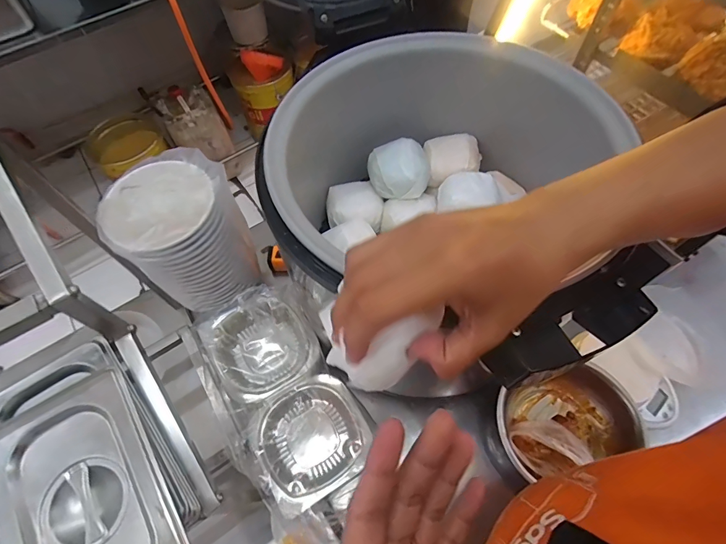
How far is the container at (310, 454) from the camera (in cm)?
48.4
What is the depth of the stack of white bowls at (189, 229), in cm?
51.9
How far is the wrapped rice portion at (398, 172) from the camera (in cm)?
54.3
